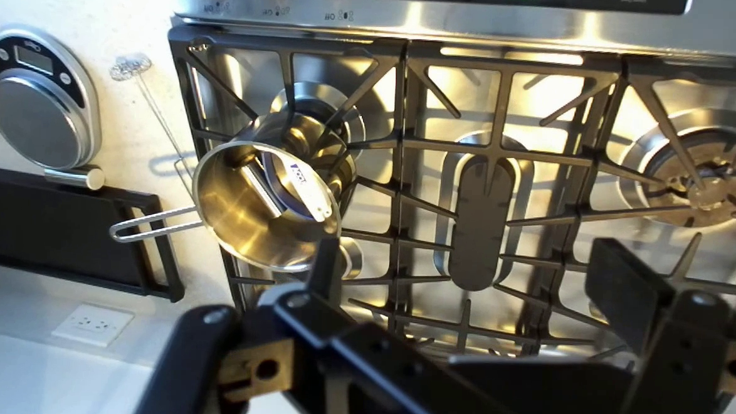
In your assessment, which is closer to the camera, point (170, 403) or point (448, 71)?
point (170, 403)

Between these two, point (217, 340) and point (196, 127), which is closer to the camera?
point (217, 340)

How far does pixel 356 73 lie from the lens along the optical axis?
0.534m

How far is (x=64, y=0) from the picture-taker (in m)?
0.573

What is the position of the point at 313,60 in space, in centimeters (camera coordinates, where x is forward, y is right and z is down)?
(53.3, -6.3, -17.0)

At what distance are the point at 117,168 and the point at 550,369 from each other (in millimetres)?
759

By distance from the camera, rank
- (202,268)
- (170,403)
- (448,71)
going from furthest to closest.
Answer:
1. (202,268)
2. (448,71)
3. (170,403)

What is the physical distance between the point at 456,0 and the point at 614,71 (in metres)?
0.170

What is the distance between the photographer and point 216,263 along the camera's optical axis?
2.594 feet

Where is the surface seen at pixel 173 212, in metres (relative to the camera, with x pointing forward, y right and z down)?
(0.577, -0.242, 0.007)

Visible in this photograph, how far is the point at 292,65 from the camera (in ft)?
1.719

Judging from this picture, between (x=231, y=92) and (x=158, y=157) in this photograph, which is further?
(x=158, y=157)

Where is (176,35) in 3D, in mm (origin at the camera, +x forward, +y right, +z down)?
(530, -219, -196)

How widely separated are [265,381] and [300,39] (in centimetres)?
45.8

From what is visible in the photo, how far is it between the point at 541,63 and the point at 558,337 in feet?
1.383

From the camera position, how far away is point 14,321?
929 mm

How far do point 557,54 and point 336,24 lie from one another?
23.0cm

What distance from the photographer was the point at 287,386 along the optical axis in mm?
117

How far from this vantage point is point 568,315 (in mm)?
649

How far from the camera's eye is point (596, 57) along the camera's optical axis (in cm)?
45.6

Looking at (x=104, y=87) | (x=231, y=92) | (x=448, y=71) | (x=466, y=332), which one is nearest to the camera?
(x=448, y=71)

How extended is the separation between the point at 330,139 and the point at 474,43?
19.6 centimetres

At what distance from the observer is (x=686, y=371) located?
0.278 feet
